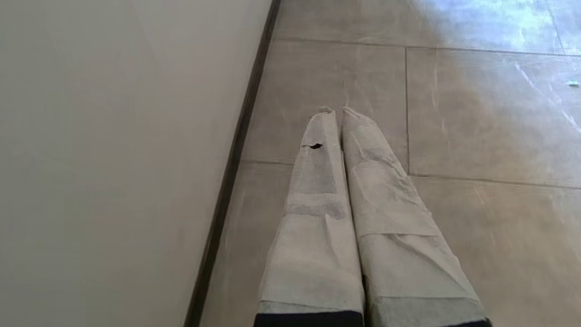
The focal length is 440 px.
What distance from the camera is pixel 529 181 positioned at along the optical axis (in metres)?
0.882

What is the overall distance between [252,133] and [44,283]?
2.151 feet

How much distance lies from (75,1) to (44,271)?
0.753 ft

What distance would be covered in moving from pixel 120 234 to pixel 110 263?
32 mm

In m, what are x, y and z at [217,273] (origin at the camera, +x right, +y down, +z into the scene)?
(-0.134, 0.198, 0.807)

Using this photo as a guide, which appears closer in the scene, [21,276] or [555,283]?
[21,276]

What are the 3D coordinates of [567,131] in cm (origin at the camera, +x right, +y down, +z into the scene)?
(61.1, -7.0, 94.9)

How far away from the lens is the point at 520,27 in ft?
3.813

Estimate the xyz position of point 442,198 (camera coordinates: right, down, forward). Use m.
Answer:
(0.300, 0.069, 0.870)

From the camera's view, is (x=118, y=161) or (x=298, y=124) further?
(x=298, y=124)

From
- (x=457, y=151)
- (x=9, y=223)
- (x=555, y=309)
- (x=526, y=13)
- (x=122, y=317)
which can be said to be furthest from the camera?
(x=526, y=13)

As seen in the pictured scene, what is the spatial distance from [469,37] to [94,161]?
103.6 cm

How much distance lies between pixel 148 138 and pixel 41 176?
0.187 m

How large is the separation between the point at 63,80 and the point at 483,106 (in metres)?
0.903

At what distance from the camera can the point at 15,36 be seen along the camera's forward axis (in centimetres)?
31.3

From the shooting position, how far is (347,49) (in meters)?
1.144

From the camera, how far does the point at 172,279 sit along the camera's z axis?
2.145 ft

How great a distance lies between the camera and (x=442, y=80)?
1.059 m

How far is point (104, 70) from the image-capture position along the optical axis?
0.429m

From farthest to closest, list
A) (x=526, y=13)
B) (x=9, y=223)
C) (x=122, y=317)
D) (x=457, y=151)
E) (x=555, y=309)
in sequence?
(x=526, y=13) → (x=457, y=151) → (x=555, y=309) → (x=122, y=317) → (x=9, y=223)

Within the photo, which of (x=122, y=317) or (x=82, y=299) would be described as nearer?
(x=82, y=299)

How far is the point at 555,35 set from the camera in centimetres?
113.6

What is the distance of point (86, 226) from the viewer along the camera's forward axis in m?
0.423
